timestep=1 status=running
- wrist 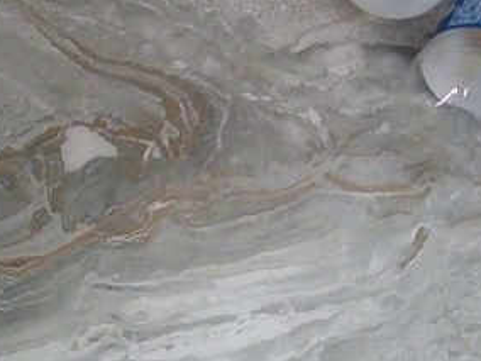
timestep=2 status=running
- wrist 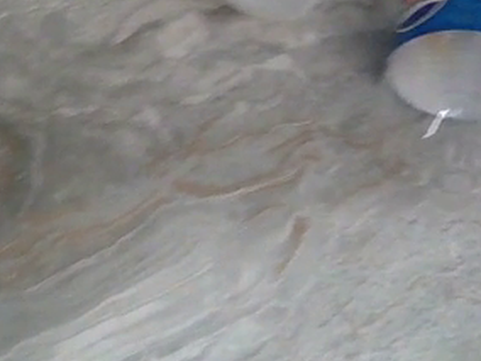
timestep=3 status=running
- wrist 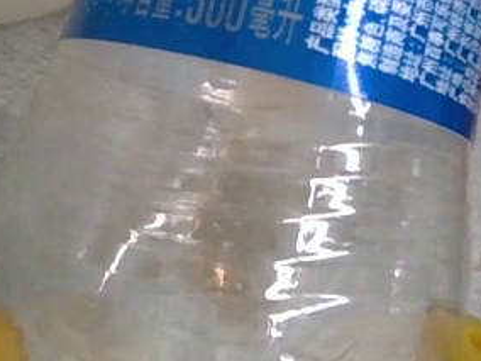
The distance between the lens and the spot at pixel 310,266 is 2.8 in.
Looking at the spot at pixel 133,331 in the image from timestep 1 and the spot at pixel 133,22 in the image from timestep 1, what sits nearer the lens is the spot at pixel 133,331 in the image from timestep 1.
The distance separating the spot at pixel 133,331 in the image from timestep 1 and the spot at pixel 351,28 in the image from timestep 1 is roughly 7.0 in.
